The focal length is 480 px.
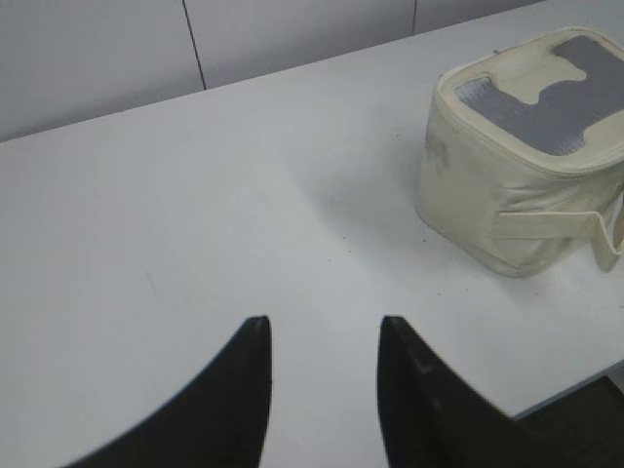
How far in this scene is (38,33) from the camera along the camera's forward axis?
604mm

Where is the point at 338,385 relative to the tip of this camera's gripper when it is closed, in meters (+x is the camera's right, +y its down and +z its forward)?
(0.019, 0.099, 0.266)

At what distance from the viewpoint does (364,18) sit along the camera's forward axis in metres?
0.781

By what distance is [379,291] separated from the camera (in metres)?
0.447

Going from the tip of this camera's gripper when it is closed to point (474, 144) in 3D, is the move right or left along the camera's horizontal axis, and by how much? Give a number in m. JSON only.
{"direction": "right", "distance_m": 0.126}

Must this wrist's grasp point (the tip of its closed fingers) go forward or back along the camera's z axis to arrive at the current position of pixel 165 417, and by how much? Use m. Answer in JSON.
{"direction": "back", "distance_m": 0.045}

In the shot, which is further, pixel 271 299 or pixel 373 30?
pixel 373 30

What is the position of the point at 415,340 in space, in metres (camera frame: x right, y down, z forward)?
(0.022, 0.026, 0.103)

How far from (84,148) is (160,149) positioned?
0.352 feet

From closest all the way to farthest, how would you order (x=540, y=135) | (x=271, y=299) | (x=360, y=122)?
(x=540, y=135), (x=271, y=299), (x=360, y=122)

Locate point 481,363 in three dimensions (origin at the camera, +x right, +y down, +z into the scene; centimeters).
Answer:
(13.6, 11.7, 39.0)

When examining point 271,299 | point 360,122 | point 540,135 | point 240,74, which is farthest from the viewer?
point 240,74

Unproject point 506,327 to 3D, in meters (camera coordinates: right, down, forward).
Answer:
(0.165, 0.093, 0.411)

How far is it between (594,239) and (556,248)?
0.030m

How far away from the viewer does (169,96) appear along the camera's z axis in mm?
728

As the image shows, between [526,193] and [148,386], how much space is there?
1.124ft

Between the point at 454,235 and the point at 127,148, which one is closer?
the point at 454,235

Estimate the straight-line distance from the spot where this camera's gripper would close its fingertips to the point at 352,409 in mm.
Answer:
277

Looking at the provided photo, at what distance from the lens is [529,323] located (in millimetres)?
412

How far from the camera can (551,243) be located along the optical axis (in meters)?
0.417

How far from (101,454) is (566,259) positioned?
1.552 ft

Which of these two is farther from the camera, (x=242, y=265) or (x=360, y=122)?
(x=360, y=122)

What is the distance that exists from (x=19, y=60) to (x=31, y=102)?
6.0 cm

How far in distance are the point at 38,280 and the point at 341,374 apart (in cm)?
32.3

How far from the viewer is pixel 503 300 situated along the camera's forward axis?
0.430m

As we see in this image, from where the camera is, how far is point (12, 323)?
0.455 meters

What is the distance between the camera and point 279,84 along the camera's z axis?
2.373 feet
